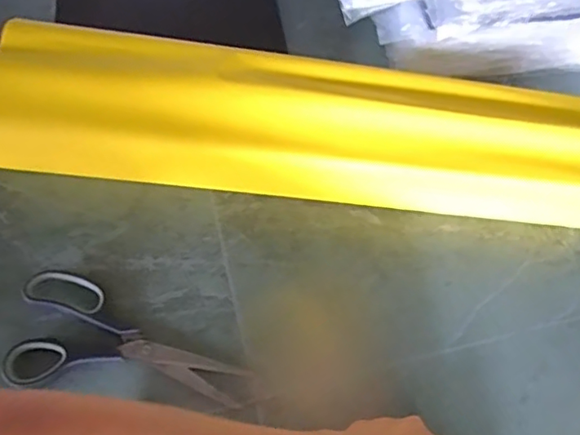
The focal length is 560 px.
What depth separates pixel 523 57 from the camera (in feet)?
2.070

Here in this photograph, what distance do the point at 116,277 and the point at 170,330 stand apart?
77mm

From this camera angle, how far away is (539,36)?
0.610 meters

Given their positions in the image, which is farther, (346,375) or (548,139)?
(548,139)

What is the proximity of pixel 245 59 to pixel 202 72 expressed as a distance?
0.138 feet

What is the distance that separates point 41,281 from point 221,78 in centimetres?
24.1

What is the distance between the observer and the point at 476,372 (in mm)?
452

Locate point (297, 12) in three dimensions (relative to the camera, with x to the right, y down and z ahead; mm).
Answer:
(10, -266, 736)

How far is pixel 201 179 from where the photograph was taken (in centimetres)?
55.0

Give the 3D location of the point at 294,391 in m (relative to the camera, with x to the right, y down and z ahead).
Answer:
(0.004, 0.140, 0.447)

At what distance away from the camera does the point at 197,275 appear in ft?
1.662

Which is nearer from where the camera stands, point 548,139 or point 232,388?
point 232,388

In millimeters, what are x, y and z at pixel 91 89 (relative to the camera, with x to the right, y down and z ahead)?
(-187, -121, 544)

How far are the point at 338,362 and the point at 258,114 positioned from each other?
9.24 inches

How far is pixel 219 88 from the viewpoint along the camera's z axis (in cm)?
53.0

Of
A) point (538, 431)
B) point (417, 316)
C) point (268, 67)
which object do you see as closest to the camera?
point (538, 431)

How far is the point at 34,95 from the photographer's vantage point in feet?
1.781

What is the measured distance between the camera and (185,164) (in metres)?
0.546

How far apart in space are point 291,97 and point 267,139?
45 mm

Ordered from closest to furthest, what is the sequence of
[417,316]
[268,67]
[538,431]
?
[538,431] < [417,316] < [268,67]

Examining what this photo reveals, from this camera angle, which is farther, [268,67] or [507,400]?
[268,67]

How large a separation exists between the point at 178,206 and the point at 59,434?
29.4 cm

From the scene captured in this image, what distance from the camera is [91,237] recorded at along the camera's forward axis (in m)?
0.534
